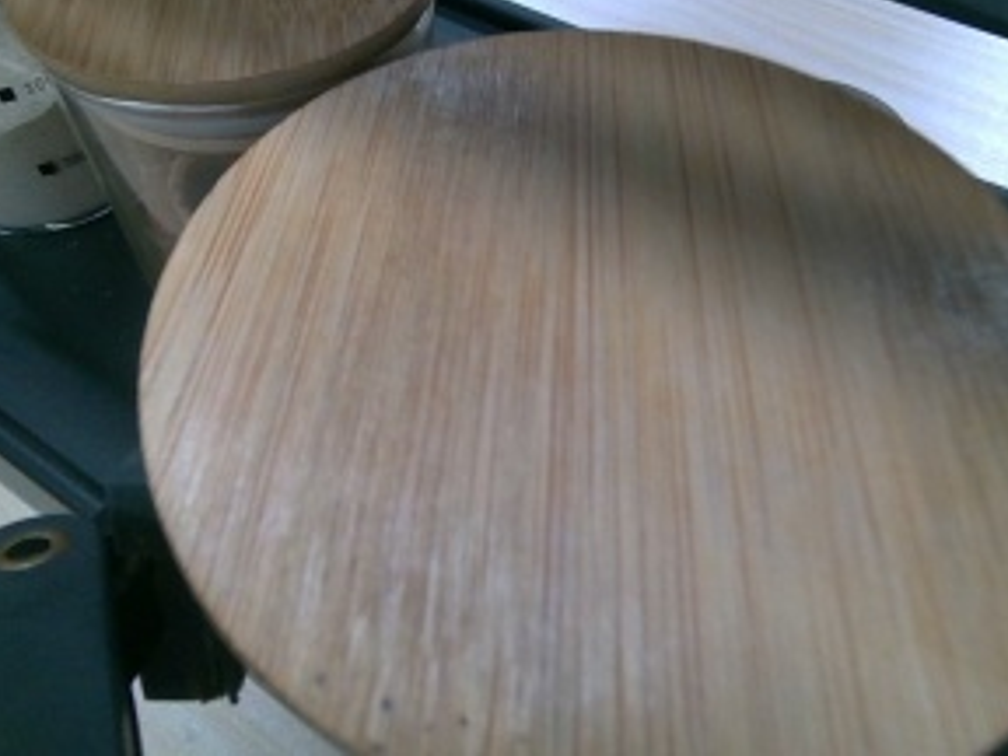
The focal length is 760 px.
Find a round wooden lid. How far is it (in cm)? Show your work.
Pixel: (176, 8)
Opposite edges: (5, 8), (425, 8)
Apparent span = 425 - 5 = 420 px
True span: about 6.2 cm
Distance = focal length * true span / apparent span = 760 * 6.2 / 420 = 11.2 cm
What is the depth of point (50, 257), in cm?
19.4
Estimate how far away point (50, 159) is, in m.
0.182
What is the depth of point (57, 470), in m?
0.155
